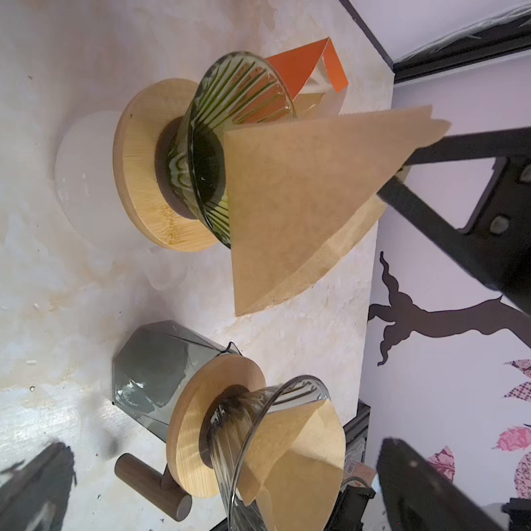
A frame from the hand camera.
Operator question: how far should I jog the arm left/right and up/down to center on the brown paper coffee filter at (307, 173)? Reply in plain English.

In the wrist camera view, aligning the jaws with the brown paper coffee filter at (307, 173) takes a move of 1.7in right and 2.3in up.

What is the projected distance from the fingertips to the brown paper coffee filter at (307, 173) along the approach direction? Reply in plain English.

The approach-axis offset between the TCP and the brown paper coffee filter at (307, 173) is 4.0in.

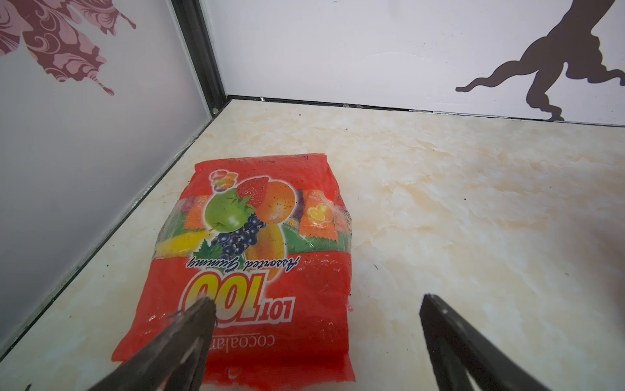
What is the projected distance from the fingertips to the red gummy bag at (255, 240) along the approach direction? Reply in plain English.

The approach-axis offset between the TCP and the red gummy bag is 2.6in.

